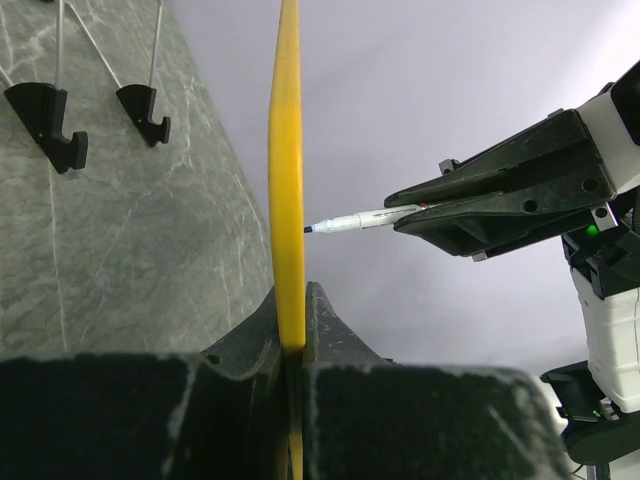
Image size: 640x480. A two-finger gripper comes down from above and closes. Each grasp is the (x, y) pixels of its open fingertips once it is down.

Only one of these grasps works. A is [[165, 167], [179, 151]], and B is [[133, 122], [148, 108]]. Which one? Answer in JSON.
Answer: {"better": "B", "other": "misses"}

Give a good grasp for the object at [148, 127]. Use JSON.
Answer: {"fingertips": [[124, 83], [164, 150]]}

